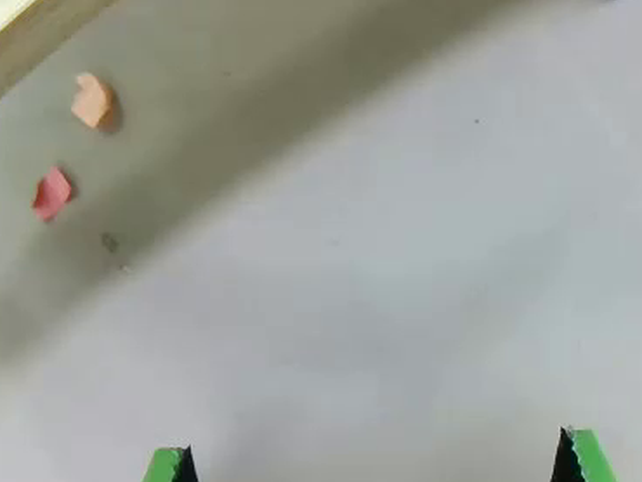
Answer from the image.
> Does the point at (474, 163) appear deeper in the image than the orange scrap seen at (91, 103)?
no
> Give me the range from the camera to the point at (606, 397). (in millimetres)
211
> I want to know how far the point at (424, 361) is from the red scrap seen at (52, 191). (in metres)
0.179
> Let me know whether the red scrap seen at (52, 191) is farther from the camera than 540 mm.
no
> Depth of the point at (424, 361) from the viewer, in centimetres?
22.6
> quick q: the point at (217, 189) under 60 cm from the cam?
yes
